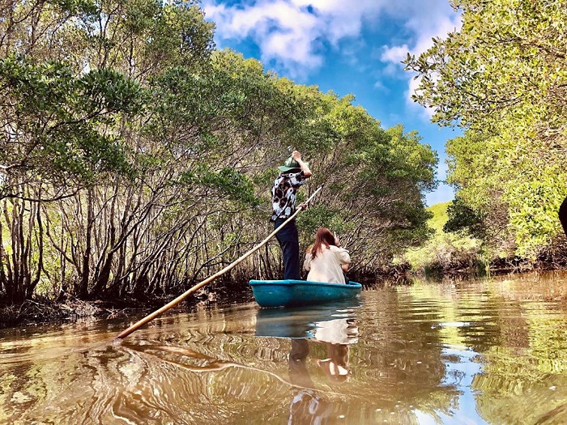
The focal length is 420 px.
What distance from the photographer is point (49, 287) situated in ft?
33.0

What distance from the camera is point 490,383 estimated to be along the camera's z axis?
1604 mm

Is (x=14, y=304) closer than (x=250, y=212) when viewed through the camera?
Yes

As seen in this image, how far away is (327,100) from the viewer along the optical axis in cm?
2258

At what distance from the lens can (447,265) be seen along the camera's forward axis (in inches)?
1249

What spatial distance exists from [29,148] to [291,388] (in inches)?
258

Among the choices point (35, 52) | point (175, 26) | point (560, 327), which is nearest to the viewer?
point (560, 327)

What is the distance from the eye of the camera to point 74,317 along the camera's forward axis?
7.79m

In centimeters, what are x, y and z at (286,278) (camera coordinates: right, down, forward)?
(5, 105, 668)

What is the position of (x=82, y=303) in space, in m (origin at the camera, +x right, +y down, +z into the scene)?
(-4.06, 1.83, 8.39)

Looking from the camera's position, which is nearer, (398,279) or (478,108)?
(478,108)

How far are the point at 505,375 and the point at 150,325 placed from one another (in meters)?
4.04

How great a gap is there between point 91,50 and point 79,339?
8.87m

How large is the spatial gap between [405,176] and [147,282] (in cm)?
1636

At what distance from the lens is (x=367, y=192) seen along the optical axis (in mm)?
23156

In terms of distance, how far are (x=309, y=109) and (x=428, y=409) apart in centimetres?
1668

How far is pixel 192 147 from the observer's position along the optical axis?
35.0 ft

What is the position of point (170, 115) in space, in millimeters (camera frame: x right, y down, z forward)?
(-2642, -2272, 9719)

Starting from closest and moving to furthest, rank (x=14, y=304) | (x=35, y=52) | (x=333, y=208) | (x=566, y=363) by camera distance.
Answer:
(x=566, y=363), (x=14, y=304), (x=35, y=52), (x=333, y=208)

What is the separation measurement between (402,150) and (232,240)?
13.2m

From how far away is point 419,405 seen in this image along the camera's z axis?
1.41 metres

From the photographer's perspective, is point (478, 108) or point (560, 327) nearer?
point (560, 327)

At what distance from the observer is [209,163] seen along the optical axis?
1184cm
